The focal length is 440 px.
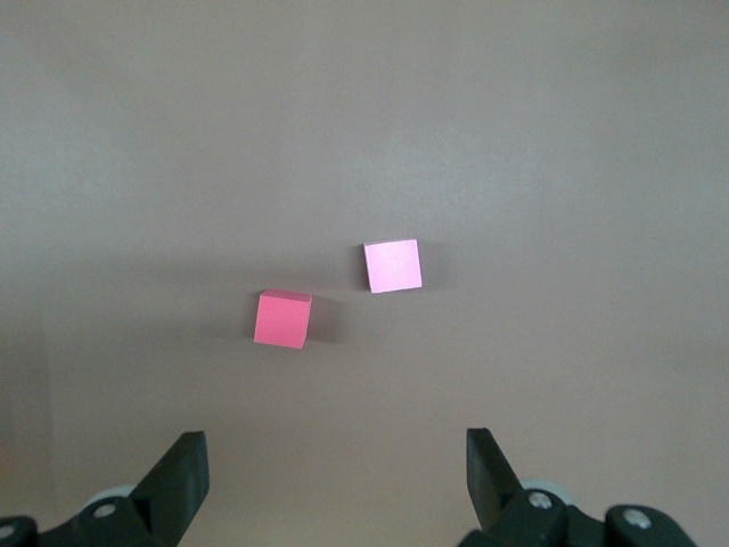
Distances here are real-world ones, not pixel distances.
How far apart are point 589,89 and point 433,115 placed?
0.207 meters

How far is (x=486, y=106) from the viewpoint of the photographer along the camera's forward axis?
1.872 ft

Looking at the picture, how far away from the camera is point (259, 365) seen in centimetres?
60.8

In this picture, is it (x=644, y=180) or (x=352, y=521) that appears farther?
(x=352, y=521)

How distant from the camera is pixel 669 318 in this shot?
612 mm

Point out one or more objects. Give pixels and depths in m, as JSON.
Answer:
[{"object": "red block", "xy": [283, 317], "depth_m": 0.538}]

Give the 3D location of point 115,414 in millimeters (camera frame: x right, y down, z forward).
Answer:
(-352, 195, 612)

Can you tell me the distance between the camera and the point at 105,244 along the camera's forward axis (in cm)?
58.2

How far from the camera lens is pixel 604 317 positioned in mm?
610

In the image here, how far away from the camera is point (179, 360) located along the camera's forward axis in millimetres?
605

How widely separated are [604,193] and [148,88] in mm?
612

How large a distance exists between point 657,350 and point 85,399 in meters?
0.806

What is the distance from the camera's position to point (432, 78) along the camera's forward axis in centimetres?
56.5

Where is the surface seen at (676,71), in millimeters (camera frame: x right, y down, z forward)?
(403, -266, 570)

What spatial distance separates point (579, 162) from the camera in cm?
58.3

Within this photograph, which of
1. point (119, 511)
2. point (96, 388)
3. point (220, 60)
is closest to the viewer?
point (119, 511)

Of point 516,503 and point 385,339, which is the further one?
point 385,339

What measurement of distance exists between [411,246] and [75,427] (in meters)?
0.532
